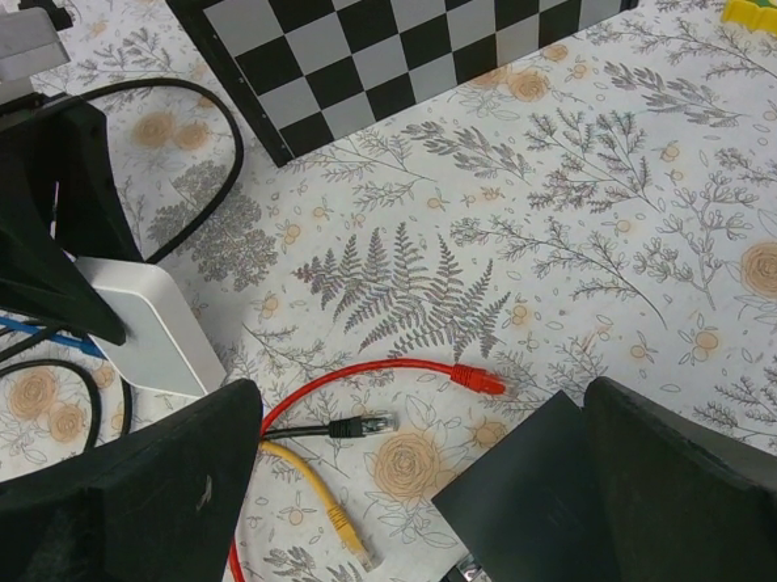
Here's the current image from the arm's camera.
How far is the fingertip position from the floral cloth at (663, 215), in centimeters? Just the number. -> 30.1
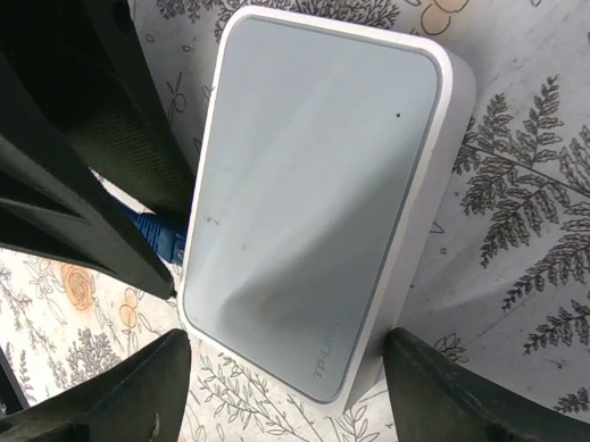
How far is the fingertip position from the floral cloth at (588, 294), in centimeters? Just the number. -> 8.1
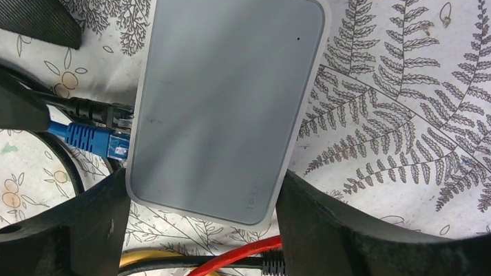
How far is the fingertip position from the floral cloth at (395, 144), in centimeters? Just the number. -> 9.4
